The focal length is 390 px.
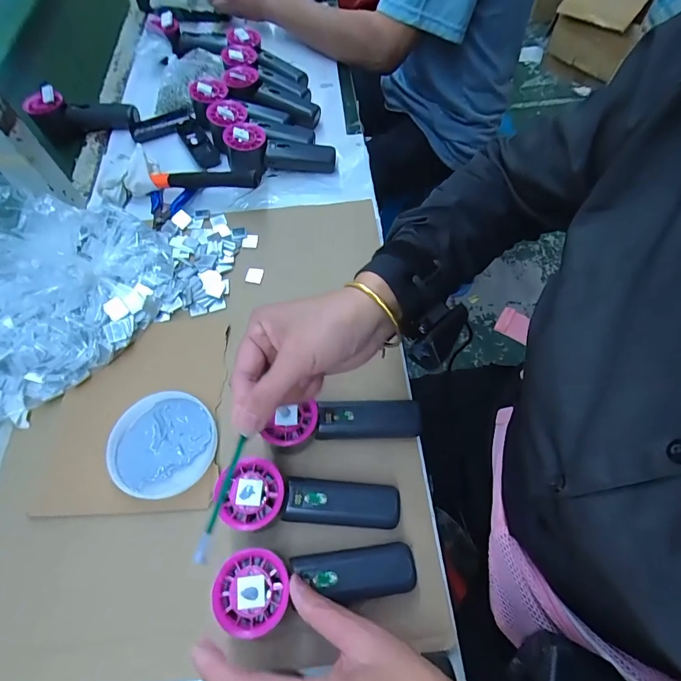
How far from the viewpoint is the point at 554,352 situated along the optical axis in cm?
25.0

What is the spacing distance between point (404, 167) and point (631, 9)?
176.8 centimetres

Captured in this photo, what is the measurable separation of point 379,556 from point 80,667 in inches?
9.98

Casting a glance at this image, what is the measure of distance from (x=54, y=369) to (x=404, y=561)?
1.328 feet

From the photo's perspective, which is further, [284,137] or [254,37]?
[254,37]

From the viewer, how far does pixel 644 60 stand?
22.7 centimetres

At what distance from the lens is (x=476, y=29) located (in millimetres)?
701

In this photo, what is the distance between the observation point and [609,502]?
0.21m

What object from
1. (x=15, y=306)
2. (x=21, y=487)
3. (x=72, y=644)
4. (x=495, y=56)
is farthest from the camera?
(x=495, y=56)

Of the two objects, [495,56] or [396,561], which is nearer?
[396,561]

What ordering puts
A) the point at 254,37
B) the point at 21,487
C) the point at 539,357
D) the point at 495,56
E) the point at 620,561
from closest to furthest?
the point at 620,561 < the point at 539,357 < the point at 21,487 < the point at 254,37 < the point at 495,56

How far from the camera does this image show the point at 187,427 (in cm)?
39.6

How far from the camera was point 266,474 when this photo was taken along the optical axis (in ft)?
1.11

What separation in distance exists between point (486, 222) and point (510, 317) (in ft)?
0.41

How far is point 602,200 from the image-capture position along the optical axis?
238 millimetres

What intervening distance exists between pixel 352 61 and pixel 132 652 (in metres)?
0.91

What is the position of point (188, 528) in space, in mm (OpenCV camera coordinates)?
(-142, 176, 362)

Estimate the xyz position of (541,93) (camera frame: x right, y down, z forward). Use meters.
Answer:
(0.936, -1.151, 1.810)

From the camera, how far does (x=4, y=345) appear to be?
0.42m

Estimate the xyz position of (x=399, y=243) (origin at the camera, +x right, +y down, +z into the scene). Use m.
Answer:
(0.048, -0.080, 0.321)

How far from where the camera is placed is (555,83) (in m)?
1.81

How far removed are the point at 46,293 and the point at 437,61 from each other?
76.8 cm

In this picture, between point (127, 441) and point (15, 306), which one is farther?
point (15, 306)
